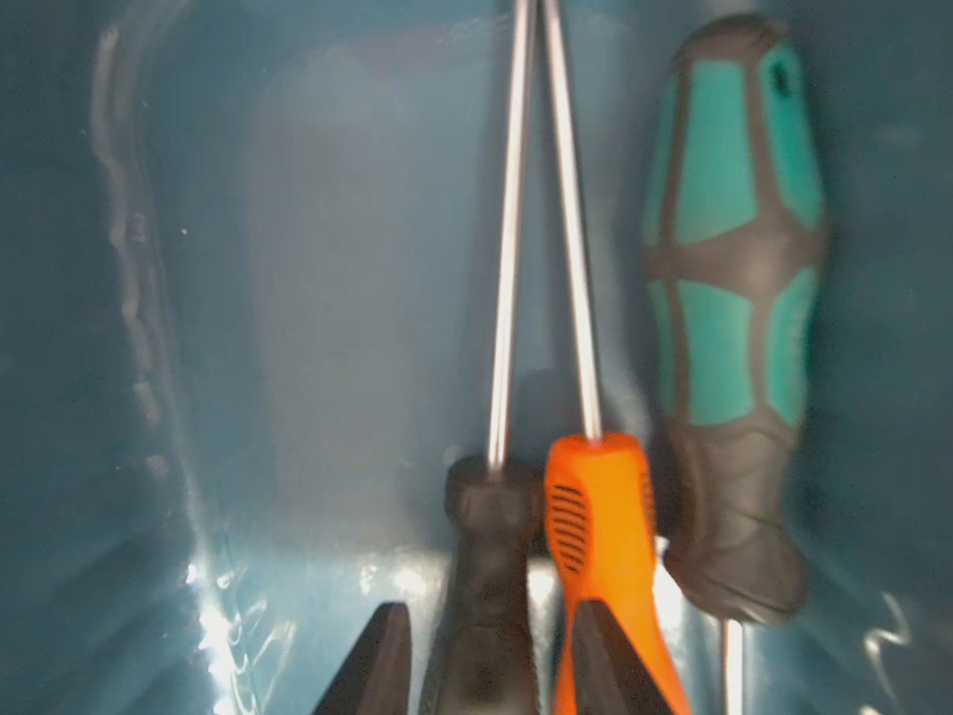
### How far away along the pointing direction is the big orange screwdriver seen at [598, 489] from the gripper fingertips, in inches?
0.5 in

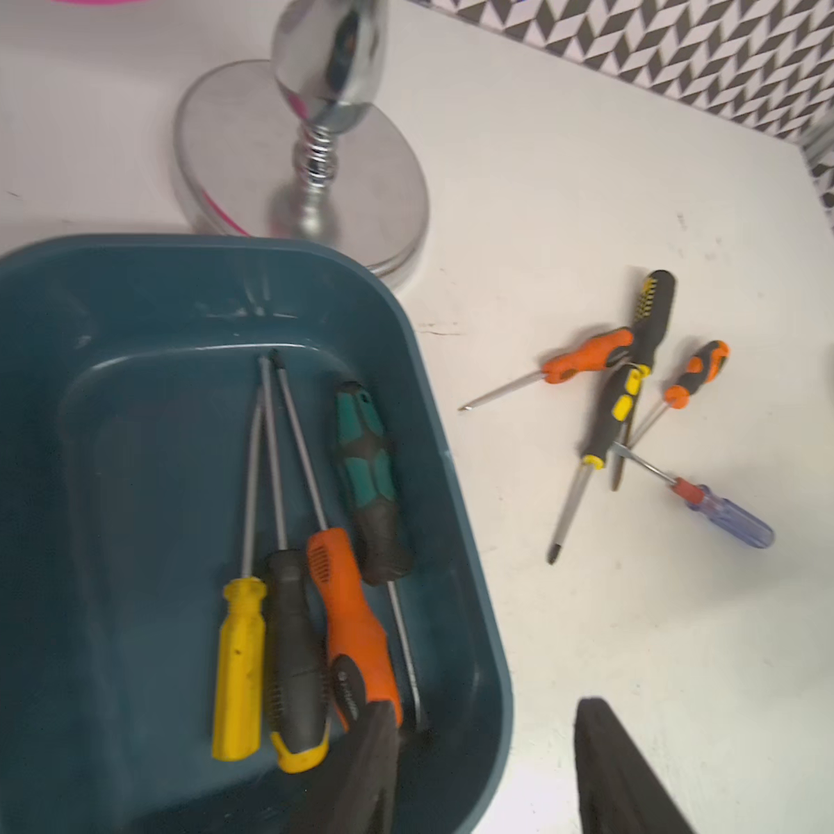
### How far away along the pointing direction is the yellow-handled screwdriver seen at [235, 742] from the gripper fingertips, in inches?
2.2 in

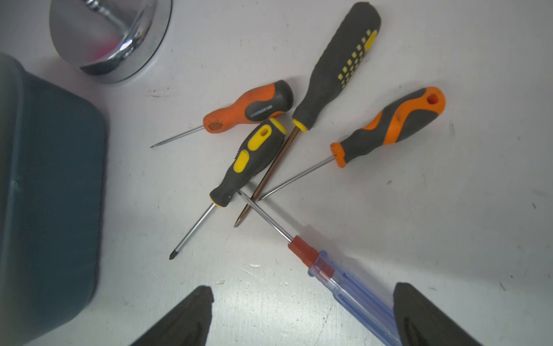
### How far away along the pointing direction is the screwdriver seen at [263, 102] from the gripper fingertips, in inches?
3.8 in

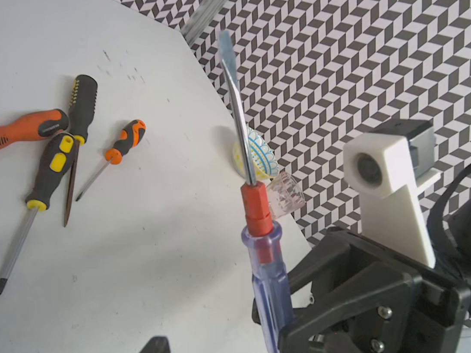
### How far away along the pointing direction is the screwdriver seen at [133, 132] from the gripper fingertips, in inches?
11.8 in

